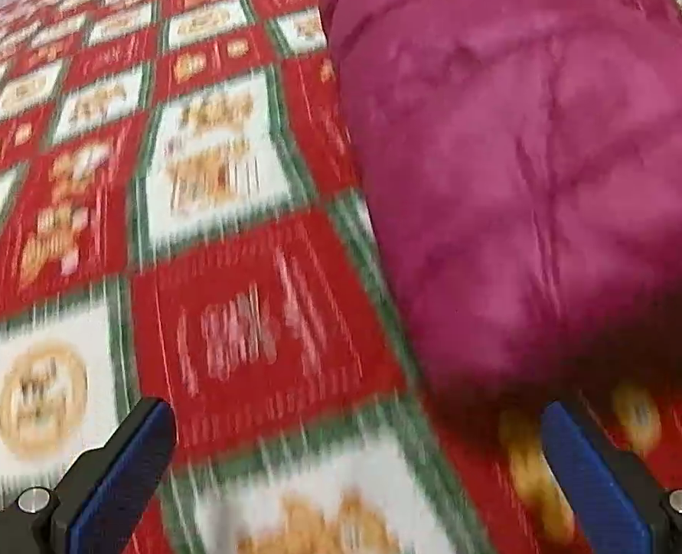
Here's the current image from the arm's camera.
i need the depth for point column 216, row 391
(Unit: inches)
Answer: The depth is 6.4 in.
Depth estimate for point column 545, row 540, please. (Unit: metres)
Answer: The depth is 0.121 m.
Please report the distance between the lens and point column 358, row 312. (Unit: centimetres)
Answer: Close to 17.8 cm.
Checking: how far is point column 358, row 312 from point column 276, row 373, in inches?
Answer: Around 1.5 in.
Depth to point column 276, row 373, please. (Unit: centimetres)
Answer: 16.7 cm or so.
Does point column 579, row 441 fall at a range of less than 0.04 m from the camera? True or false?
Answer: false
